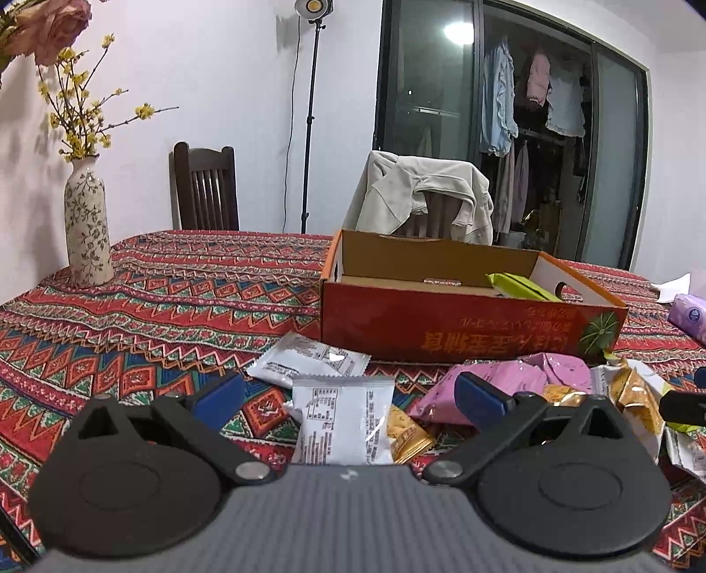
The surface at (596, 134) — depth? Around 1.767 meters.
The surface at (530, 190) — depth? Around 3.239 meters.
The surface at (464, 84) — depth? Around 1.780 meters.
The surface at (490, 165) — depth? Around 2.976 meters.
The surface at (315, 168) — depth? Around 1.790 meters.
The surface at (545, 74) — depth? Around 1.973 meters.
